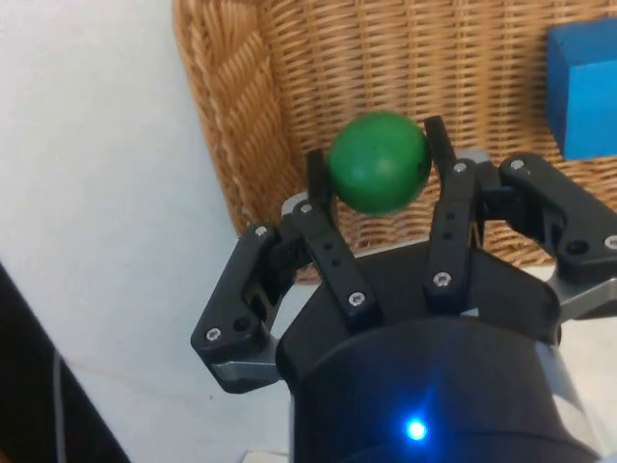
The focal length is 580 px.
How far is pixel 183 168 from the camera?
39.1 cm

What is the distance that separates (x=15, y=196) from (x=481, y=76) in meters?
0.32

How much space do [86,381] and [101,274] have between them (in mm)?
147

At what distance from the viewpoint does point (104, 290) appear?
47.3 cm

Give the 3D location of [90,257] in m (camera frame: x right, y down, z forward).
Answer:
(-0.168, 0.012, 0.451)

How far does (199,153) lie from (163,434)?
0.34 m

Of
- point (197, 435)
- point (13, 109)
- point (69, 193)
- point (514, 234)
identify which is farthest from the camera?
point (197, 435)

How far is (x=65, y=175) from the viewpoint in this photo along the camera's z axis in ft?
1.33

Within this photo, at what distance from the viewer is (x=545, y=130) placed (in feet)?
1.11

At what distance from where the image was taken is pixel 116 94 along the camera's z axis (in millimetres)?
363

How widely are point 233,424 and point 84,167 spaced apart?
0.30 m

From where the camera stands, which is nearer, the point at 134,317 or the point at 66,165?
the point at 66,165

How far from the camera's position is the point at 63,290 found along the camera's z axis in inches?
18.81

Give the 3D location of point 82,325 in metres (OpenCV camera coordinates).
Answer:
(-0.194, 0.071, 0.502)

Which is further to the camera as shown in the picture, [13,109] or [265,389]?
[265,389]

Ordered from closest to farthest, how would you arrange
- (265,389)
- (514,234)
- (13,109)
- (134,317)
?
(514,234)
(13,109)
(134,317)
(265,389)

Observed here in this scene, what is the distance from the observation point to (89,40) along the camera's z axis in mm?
343

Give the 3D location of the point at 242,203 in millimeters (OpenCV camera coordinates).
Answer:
(-38, -22, 325)

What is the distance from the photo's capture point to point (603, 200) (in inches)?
13.69

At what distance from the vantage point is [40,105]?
0.37 m

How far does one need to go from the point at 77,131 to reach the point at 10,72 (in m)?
0.05

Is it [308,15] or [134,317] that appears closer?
[308,15]

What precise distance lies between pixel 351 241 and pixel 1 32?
240 mm
